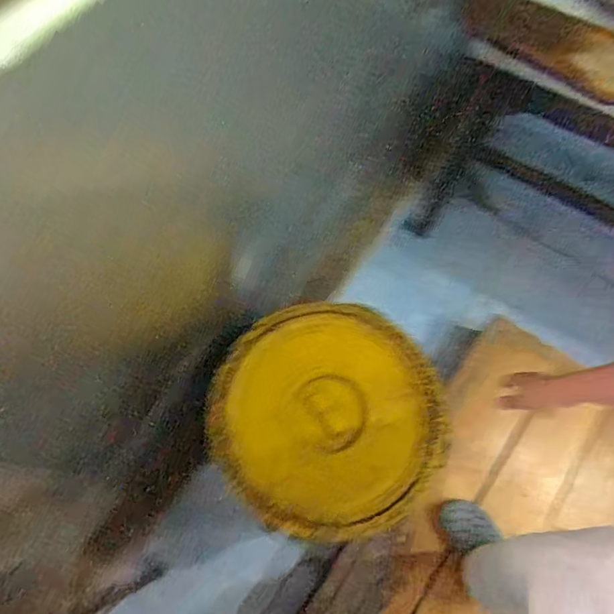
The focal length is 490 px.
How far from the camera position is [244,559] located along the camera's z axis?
1.358 meters

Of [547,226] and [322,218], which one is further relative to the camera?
[547,226]

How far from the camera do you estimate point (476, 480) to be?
1.312 metres

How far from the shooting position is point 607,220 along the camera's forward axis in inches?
59.78

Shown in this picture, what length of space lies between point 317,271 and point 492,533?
2.765 ft

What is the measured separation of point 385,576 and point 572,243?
1139mm

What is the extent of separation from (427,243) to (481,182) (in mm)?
230

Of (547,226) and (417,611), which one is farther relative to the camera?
(547,226)

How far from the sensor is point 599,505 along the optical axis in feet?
4.212

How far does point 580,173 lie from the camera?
4.462 feet

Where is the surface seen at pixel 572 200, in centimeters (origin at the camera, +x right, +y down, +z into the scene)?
(78.5, -31.5, 145.9)

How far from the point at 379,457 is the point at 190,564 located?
0.717m

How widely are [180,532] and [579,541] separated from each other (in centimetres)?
101.6

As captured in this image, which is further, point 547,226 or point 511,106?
point 547,226

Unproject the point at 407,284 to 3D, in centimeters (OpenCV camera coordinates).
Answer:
(32.7, -7.3, 160.7)

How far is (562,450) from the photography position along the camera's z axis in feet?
4.228

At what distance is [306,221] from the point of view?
4.310ft

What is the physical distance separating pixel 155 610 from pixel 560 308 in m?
1.556

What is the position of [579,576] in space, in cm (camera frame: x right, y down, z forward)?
(34.2, 33.8, 61.8)

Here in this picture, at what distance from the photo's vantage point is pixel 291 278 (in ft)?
5.273

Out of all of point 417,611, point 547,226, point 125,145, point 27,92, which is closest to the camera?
point 27,92

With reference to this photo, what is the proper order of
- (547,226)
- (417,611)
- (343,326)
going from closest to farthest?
(343,326), (417,611), (547,226)

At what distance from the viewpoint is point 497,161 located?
50.47 inches
